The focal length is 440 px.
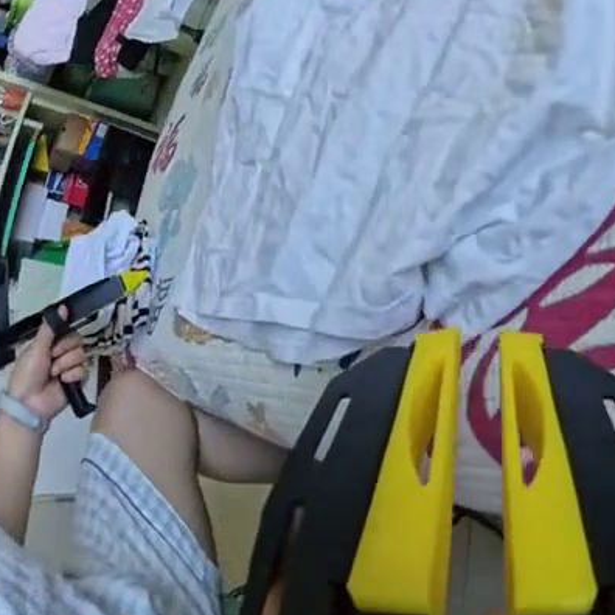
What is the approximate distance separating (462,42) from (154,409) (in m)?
0.54

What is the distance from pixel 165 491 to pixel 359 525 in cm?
50.7

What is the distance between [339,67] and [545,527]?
1.326ft

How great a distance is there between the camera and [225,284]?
0.43m

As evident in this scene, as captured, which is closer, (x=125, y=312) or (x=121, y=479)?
(x=121, y=479)

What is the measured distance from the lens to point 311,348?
30.8 centimetres

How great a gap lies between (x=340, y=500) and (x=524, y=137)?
208 millimetres

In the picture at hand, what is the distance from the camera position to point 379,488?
7.4cm

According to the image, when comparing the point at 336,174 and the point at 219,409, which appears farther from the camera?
the point at 219,409

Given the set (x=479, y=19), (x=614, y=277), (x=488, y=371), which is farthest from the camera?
(x=479, y=19)

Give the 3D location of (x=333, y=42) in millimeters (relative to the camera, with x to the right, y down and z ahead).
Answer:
(7, -257, 397)

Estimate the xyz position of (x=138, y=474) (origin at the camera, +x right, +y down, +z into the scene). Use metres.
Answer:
(-0.212, 0.186, 0.503)

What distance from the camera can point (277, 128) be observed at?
1.421ft

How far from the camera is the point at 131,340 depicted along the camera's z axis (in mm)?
649

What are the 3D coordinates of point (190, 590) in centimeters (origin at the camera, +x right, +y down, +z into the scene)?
(-14.5, 28.1, 40.8)

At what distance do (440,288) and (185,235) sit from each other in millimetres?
434

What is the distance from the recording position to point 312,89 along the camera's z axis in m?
0.40

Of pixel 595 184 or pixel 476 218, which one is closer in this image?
pixel 595 184

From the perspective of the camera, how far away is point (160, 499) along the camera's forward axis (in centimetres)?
49.0

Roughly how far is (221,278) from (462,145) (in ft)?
0.91

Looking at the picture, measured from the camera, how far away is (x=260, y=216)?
413 mm

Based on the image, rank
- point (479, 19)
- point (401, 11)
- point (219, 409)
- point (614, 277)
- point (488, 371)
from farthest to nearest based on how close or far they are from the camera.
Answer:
1. point (219, 409)
2. point (401, 11)
3. point (479, 19)
4. point (488, 371)
5. point (614, 277)

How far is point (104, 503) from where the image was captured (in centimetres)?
46.3
